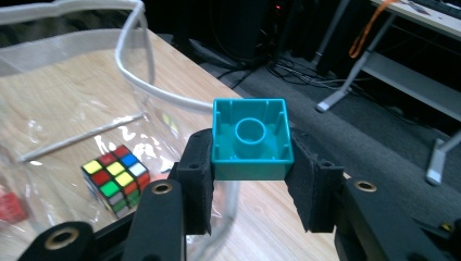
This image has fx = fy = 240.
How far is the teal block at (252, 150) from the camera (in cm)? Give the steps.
Actual span ≈ 3.3 cm
Endpoints: (252, 99), (252, 179)
Span in pixels = 179 - 99 = 80 px
Depth = focal length * actual span / span in pixels = 240 * 3.3 / 80 = 9.9 cm
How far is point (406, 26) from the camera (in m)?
1.574
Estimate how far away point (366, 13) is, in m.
1.697
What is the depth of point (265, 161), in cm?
8.7
